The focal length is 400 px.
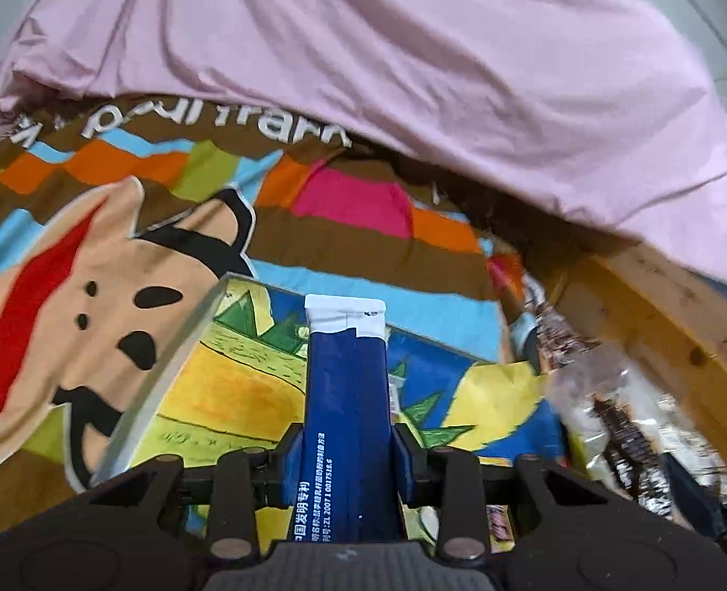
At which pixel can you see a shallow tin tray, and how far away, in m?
(153,388), 0.265 m

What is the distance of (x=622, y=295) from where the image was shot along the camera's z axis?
1.715 feet

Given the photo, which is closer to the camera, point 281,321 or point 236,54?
point 281,321

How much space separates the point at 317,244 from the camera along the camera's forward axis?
443 mm

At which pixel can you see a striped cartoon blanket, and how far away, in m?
(78,297), 0.272 m

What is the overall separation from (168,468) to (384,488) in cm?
7.0

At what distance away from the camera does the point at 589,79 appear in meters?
0.48

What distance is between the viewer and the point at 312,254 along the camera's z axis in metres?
0.44

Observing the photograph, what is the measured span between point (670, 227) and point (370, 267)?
523 millimetres

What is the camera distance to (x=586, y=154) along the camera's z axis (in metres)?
0.53

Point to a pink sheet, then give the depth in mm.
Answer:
(399, 62), 517 mm

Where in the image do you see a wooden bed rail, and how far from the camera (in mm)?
[667,319], 430 mm

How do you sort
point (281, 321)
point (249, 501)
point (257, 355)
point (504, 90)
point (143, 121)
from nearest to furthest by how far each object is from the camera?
point (249, 501), point (257, 355), point (281, 321), point (143, 121), point (504, 90)

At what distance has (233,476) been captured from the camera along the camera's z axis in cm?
8.1

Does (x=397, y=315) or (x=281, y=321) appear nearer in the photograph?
(x=281, y=321)

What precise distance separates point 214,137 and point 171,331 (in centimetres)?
26.7

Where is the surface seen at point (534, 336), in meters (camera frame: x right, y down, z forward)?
(0.210, 0.047, 0.456)

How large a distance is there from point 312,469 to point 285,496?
1.05 inches

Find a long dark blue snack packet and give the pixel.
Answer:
[346,394]

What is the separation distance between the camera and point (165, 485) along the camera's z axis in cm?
7.3

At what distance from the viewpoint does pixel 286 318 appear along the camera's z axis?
0.39 meters

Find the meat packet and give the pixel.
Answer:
(619, 437)

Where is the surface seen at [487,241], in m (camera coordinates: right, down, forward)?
(0.195, -0.087, 0.604)
